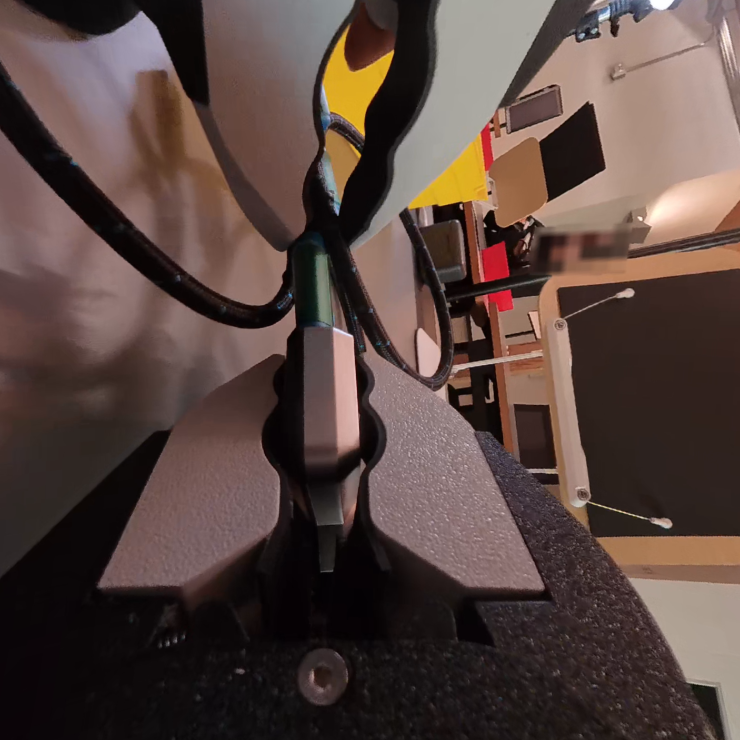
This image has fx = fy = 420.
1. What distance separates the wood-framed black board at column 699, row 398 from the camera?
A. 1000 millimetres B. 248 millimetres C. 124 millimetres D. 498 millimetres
D
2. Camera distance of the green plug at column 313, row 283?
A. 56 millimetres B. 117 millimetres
B
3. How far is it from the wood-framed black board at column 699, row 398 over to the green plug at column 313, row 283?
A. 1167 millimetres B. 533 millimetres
B
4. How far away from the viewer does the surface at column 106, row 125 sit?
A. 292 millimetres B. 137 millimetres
B
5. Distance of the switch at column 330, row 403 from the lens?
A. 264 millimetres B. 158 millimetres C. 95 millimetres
C
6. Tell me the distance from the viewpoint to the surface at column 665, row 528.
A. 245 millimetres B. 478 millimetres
B
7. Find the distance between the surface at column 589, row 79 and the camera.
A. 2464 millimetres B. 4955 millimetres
B
